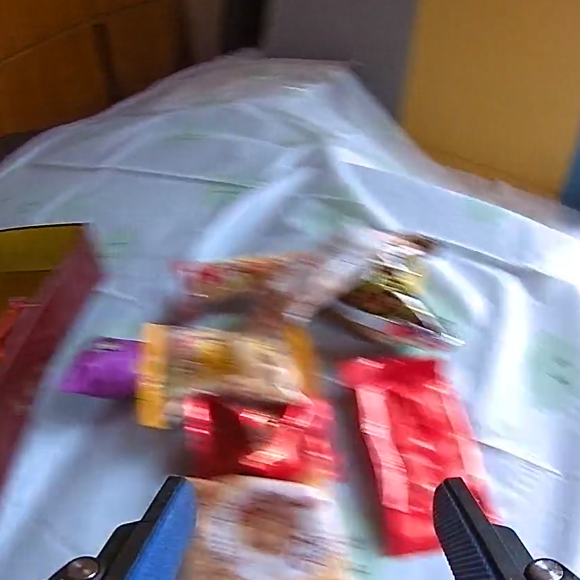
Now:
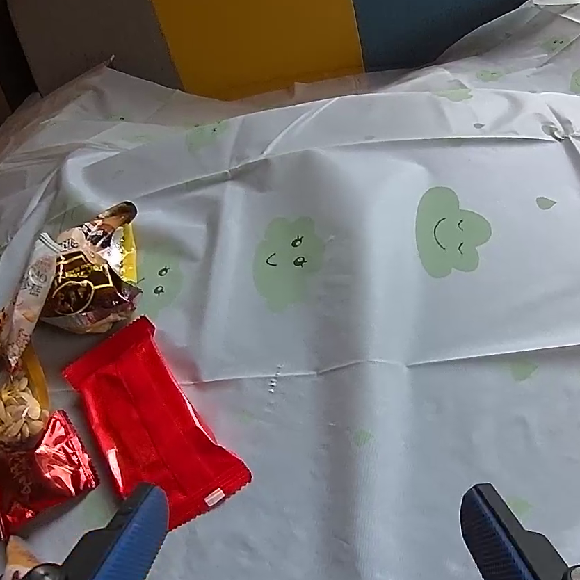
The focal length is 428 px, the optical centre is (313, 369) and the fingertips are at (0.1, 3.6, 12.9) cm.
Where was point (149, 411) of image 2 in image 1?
[442, 447]
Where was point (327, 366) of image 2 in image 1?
[570, 471]
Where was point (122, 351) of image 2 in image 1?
[421, 379]
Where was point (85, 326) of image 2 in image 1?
[378, 333]
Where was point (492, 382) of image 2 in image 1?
out of view
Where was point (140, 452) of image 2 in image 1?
[422, 478]
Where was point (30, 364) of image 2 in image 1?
[296, 332]
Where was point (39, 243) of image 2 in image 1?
[358, 228]
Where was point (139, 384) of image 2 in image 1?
[437, 419]
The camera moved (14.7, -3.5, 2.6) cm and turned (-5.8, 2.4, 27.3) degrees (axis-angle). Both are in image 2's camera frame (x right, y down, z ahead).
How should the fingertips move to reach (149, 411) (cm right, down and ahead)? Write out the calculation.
In image 1: (442, 447)
Lens distortion: small
Without the rotation = (442, 447) rotated by (5.8, -2.4, -27.3) degrees = (433, 342)
Parallax in x = 433 - 149 = 284 px
Pixels from centre = 433 - 313 = 120 px
Depth = (focal length * move right - pixels from centre * move ahead) / parallax = (428 * 14.7 - 120 * 2.6) / 284 = (6291.6 - 312) / 284 = 5979.6 / 284 = 21.1 cm
Right of the camera ≈ -8.5 cm
Down from the camera ≈ 2.2 cm
Offset = (right, down, depth) - fingertips = (-8.5, 2.2, 21.1) - (0.1, 3.6, 12.9) = (-8.6, -1.4, 8.2) cm
Would closing now pinch that exact spot? no
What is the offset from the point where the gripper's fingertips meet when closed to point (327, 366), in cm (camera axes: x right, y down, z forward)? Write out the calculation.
In image 1: (570, 471)
Lens distortion: too large to triangulate
Depth by eye ≈ 20.7 cm
Right of the camera = (x - centre x) * depth / focal length = (327 - 313) * 20.7 / 428 = 0.7 cm
Down from the camera = (y - centre y) * depth / focal length = (366 - 369) * 20.7 / 428 = -0.1 cm
Offset = (right, down, depth) - fingertips = (0.7, -0.1, 20.7) - (0.1, 3.6, 12.9) = (0.6, -3.7, 7.8) cm
Would closing now pinch that exact spot? no
